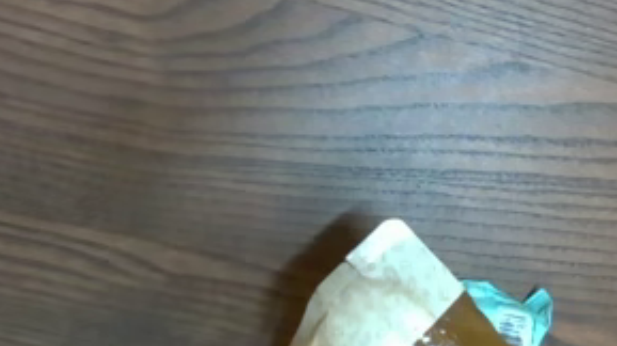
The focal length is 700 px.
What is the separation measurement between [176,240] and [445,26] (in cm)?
15.9

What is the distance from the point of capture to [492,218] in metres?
0.332

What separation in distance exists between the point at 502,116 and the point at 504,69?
2.2cm

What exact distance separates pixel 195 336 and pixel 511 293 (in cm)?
15.5

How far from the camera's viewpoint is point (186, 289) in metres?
0.328

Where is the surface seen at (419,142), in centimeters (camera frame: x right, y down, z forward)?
(5.3, -1.4, 32.9)

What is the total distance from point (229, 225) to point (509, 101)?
0.145m

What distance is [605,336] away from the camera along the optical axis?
33.7cm

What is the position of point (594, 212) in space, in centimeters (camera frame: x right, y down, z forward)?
(14.3, 1.9, 33.4)

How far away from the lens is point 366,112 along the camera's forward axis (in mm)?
327

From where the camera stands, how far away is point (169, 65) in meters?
0.323

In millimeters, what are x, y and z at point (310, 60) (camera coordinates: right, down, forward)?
(2, -51, 325)

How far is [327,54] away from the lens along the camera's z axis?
32.5cm

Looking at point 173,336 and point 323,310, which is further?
point 173,336

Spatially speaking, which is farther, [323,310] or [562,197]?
[562,197]

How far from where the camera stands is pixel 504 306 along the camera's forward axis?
0.321 metres

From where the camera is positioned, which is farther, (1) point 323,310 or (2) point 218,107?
(2) point 218,107

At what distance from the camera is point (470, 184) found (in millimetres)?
331

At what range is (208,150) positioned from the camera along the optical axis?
1.068ft

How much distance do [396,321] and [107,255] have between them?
0.456 ft

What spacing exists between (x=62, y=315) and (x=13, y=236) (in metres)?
0.041
